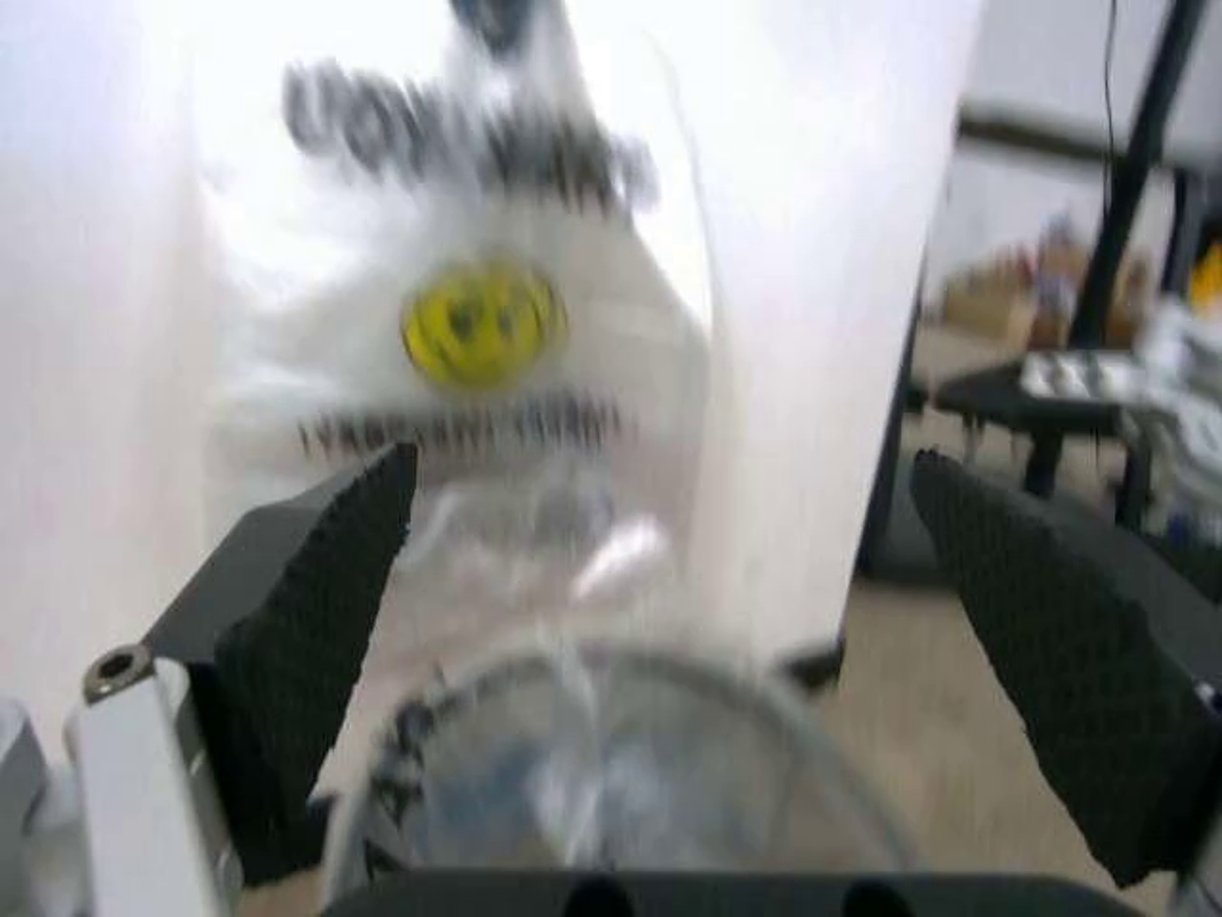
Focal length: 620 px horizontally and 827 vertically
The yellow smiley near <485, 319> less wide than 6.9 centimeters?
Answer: no
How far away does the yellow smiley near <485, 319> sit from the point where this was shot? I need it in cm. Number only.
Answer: 41.7
